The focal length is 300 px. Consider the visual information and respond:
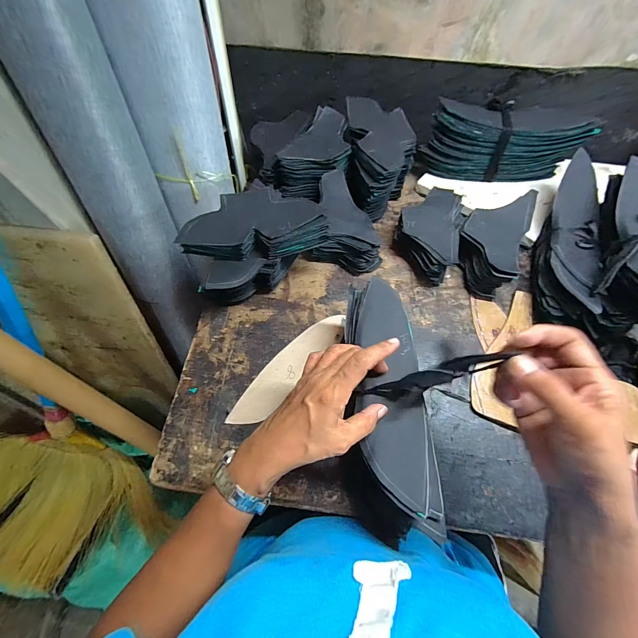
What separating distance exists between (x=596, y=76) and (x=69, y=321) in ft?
3.322

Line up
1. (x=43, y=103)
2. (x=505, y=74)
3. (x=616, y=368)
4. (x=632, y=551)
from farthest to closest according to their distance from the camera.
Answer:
1. (x=505, y=74)
2. (x=616, y=368)
3. (x=43, y=103)
4. (x=632, y=551)

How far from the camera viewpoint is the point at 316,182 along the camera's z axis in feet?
1.650

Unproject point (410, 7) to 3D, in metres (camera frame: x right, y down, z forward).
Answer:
(0.137, -0.470, 0.459)

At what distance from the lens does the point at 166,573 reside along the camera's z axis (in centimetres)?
25.0

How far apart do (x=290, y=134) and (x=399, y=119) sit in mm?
185

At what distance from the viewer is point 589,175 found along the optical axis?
456mm

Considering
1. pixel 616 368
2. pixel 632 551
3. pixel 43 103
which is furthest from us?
pixel 616 368

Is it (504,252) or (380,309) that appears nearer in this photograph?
(380,309)

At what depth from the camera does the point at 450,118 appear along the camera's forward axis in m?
0.490

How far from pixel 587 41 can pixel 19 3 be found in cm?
72.5

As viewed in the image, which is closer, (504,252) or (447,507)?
(447,507)

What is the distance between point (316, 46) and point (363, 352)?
0.559m

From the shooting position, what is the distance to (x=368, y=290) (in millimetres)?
353

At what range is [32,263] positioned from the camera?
45.8 cm

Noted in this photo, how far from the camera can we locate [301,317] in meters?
0.461

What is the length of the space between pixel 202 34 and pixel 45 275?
1.342 feet

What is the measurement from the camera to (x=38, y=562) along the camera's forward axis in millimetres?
627

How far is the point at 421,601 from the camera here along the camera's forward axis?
0.208m

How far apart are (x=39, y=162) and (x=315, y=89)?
46.1 centimetres

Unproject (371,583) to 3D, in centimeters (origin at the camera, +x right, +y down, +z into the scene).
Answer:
(3.9, 19.5, 22.4)

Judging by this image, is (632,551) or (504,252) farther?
(504,252)

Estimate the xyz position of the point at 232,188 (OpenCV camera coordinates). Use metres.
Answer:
(-0.153, -0.230, 0.538)
